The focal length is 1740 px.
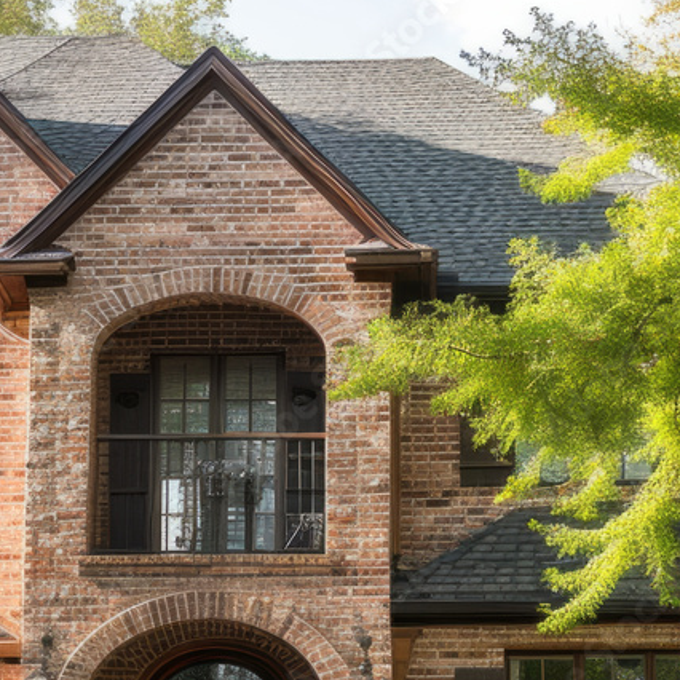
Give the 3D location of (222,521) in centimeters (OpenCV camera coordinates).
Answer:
(-119, 184, 1754)

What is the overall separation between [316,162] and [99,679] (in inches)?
224

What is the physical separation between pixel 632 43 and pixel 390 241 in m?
2.91

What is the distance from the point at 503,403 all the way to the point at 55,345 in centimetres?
509

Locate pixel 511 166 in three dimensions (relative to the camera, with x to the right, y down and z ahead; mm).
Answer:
(1993, -2023, 20660)

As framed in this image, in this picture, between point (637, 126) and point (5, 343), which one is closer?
point (637, 126)

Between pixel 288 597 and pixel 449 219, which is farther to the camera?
pixel 449 219

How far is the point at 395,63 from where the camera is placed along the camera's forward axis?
2312 centimetres

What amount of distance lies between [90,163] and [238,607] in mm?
5457

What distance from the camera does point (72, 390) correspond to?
653 inches

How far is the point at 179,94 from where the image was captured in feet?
56.9

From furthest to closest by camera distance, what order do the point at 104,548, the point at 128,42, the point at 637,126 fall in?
the point at 128,42, the point at 104,548, the point at 637,126

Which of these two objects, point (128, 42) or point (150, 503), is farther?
point (128, 42)

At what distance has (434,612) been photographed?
55.6 feet

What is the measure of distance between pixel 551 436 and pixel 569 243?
17.7 ft

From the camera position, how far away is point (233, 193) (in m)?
17.2

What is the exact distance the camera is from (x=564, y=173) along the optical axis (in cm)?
1497

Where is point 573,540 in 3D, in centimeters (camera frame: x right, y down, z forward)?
(186, 160, 1404)

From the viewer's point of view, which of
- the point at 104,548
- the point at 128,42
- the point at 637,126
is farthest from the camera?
the point at 128,42

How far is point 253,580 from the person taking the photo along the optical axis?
16.3 metres

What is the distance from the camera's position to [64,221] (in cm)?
1705

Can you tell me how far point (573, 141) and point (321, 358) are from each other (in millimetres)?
4922

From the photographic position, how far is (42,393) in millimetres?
16613
